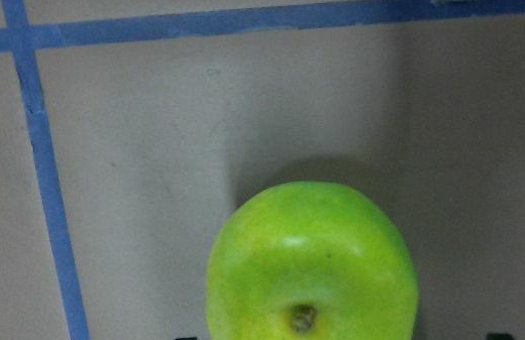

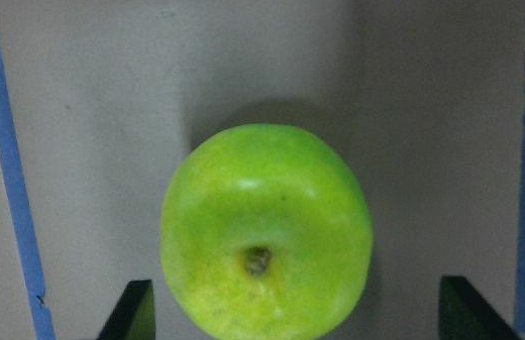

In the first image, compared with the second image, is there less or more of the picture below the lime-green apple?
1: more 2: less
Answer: 2
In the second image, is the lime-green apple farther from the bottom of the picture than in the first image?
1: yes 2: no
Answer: 1
